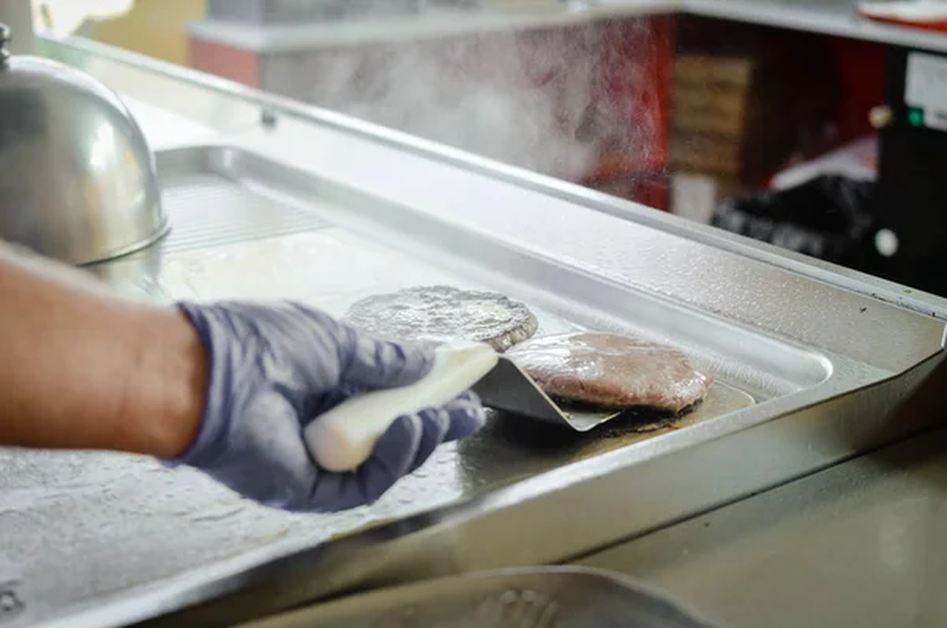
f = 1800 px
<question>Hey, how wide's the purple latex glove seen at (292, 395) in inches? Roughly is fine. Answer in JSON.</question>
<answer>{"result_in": 4}</answer>
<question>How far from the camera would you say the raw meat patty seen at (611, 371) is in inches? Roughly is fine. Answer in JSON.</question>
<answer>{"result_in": 43}</answer>
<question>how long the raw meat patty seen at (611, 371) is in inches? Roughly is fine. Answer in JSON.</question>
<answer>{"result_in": 5}</answer>
